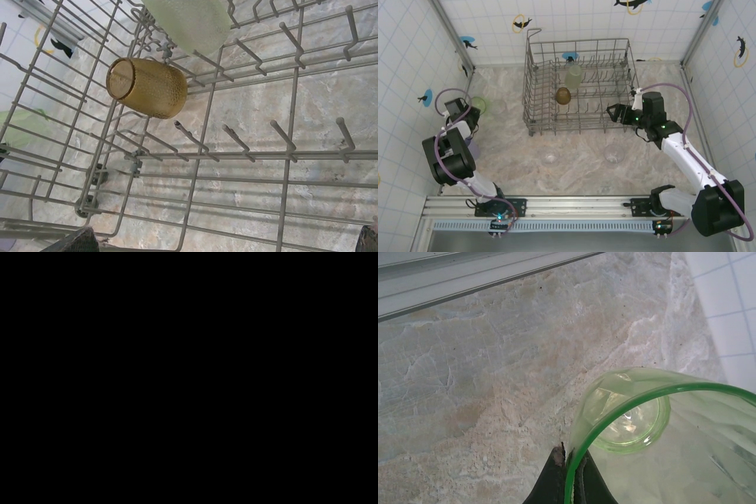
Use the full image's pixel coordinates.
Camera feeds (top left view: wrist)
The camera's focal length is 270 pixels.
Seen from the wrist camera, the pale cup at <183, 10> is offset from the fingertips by 1.8 inches left.
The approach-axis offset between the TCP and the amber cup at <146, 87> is 9.0 inches.
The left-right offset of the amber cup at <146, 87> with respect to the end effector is 3.5 inches left.
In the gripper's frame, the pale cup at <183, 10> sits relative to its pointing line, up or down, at 3.0 inches up.
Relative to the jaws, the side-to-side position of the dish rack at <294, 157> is 2.5 inches right.
